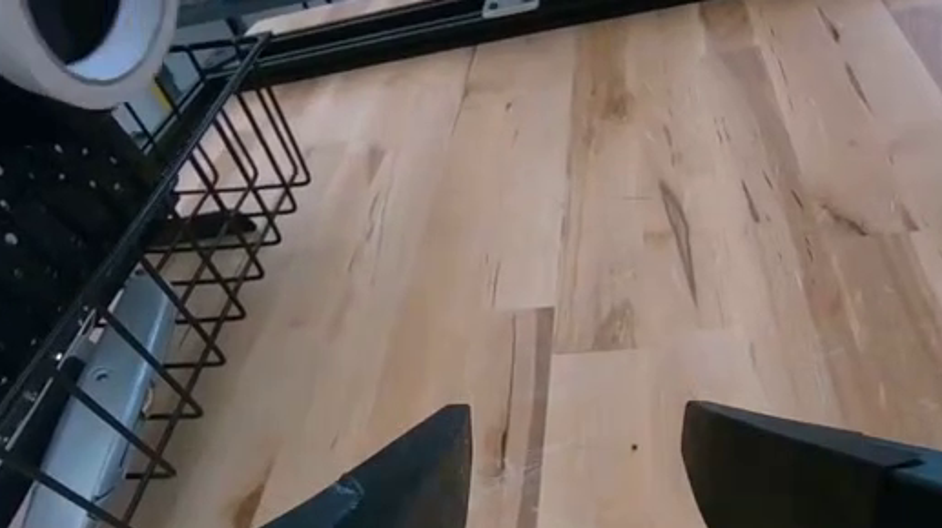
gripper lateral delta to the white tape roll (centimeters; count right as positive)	-19.2
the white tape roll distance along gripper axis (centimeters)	16.7
